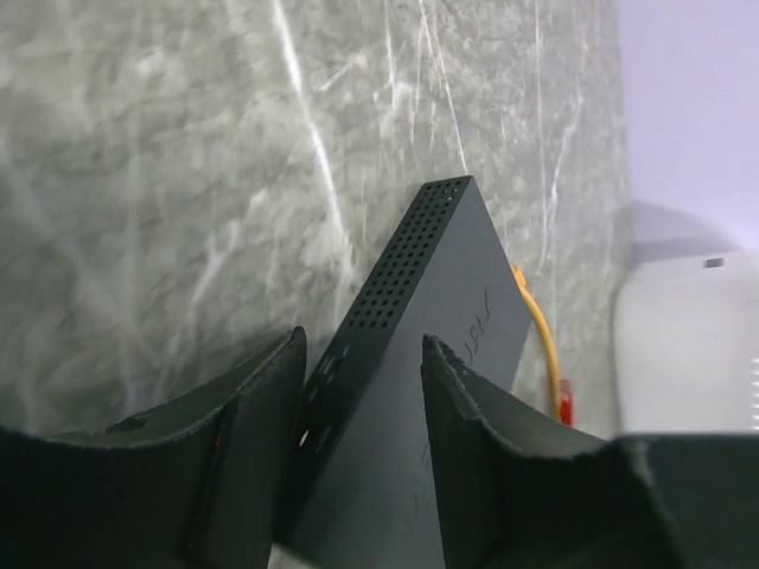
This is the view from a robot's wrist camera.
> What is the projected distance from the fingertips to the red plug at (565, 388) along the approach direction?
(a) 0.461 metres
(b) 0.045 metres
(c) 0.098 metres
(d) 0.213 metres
c
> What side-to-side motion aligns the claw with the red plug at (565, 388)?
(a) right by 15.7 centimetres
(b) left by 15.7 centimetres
a
